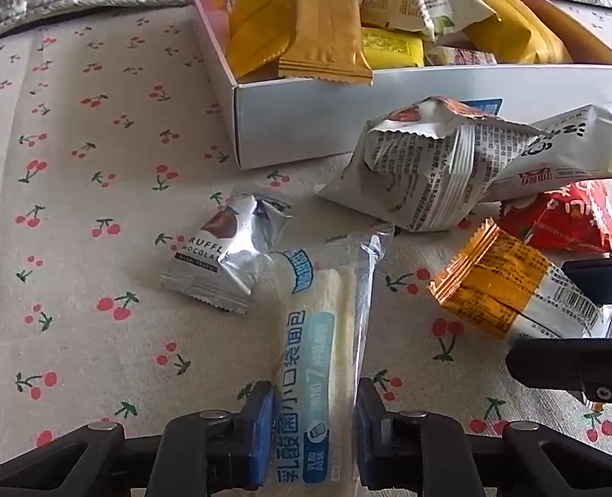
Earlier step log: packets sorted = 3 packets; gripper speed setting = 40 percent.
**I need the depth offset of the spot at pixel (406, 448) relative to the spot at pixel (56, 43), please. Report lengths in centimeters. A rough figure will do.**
-24

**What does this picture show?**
A black gripper is positioned at a clear-wrapped bread snack on a cherry-patterned cloth, with other packaged snacks and an open box nearby.

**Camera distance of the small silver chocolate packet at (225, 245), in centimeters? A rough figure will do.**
20

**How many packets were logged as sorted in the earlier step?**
3 packets

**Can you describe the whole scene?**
A table is covered with a pale cloth printed with red cherries and green leaves. An open box of wrapped snacks sits at the top, and more packets in silver, orange, red and white lie in front of it. Black gripper jaws reach in from the bottom edge around a clear packet with blue printing.

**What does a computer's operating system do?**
It manages the computer's hardware and lets other programs run.

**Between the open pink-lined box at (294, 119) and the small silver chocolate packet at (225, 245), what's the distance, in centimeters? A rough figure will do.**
7

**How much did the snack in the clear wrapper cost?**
The photo can't tell us its price.

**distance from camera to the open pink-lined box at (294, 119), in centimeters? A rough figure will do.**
22

